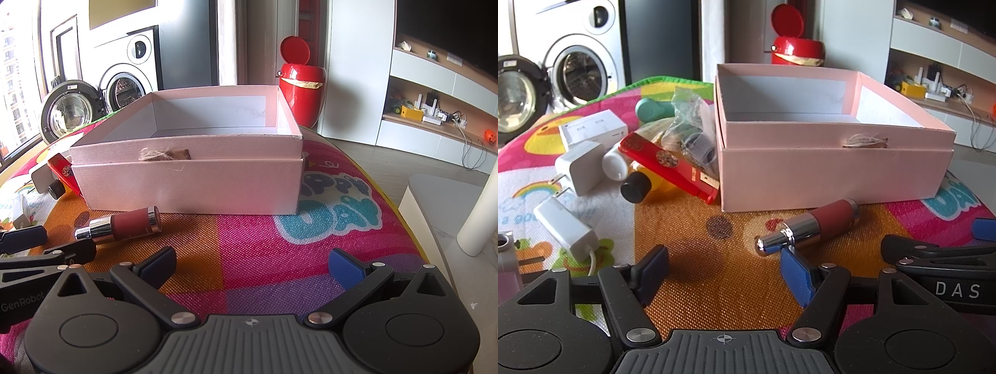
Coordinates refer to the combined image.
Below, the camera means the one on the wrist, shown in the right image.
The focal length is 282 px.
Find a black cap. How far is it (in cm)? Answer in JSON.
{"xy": [642, 185], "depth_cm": 19.9}
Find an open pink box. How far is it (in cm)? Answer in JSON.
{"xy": [831, 170], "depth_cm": 18.2}
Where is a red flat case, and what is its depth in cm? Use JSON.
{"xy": [666, 165], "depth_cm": 19.8}
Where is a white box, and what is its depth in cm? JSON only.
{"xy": [593, 132], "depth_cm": 26.4}
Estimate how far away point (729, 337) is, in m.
0.061
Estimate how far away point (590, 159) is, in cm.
21.4
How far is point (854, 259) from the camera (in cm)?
16.1
